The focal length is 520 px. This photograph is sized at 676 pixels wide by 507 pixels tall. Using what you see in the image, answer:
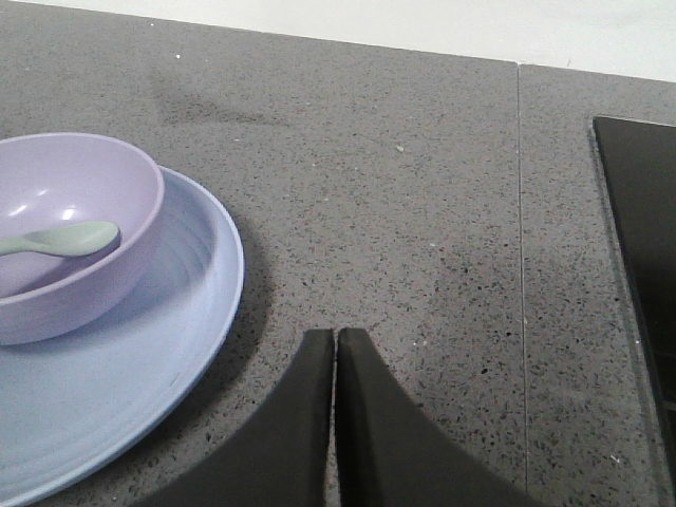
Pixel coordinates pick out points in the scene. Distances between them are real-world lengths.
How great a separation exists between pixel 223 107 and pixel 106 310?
0.809 feet

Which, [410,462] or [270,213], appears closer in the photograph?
[410,462]

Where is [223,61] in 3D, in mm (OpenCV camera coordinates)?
(-112, -167, 511)

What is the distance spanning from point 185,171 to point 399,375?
0.710 ft

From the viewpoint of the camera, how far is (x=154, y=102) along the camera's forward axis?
0.448 metres

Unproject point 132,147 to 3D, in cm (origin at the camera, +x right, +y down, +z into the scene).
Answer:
(-11.3, -4.7, 28.7)

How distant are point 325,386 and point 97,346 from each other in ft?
0.659

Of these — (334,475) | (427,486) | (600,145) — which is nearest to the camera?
(427,486)

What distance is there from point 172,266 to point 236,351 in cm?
6.4

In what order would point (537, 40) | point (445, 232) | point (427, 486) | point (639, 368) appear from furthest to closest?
point (537, 40) → point (445, 232) → point (639, 368) → point (427, 486)

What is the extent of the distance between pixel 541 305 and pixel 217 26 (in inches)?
18.18

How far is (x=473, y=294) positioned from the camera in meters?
0.294

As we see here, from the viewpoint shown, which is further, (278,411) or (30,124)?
(30,124)

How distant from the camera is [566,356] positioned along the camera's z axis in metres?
0.265

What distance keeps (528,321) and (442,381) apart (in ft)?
0.210

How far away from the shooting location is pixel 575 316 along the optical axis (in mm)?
284

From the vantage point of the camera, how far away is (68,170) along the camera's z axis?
1.000 ft

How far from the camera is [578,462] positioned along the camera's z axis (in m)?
0.224

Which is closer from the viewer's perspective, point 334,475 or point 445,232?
point 334,475

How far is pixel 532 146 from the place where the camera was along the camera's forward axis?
1.349 ft

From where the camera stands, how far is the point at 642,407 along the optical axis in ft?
0.802

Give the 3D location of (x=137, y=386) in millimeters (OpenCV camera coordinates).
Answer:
(-91, 69, 237)

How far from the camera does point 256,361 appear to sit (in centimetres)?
25.8
